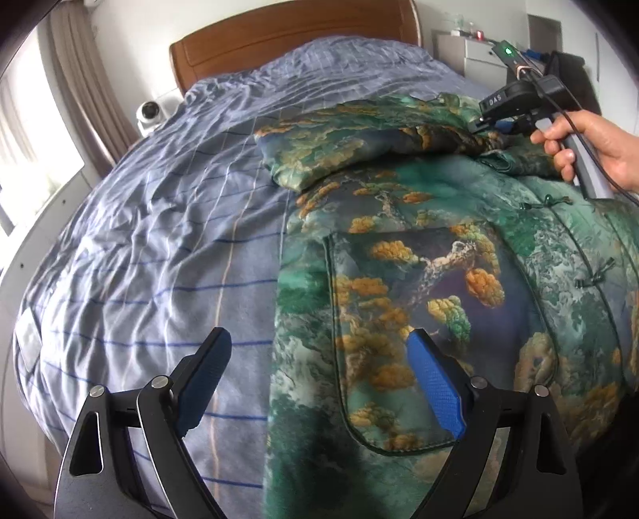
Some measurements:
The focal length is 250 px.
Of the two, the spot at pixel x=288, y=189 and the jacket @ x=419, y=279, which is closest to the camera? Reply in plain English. From the camera's viewpoint, the closer of the spot at pixel x=288, y=189 and the jacket @ x=419, y=279 is the jacket @ x=419, y=279.
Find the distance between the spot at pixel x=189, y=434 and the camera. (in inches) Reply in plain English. The spot at pixel x=189, y=434 has a depth from the camera of 5.1 in.
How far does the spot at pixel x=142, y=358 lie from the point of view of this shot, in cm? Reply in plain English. Relative to the camera, the spot at pixel x=142, y=358 sits at a depth of 16.7 cm.
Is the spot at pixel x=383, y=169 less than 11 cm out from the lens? No.
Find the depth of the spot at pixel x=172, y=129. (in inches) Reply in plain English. The camera sees the spot at pixel x=172, y=129 at a depth of 29.5 in.
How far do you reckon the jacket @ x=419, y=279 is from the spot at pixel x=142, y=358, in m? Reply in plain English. The estimated distance from the spot at pixel x=142, y=358 to the jacket @ x=419, y=279 is 0.231 m.
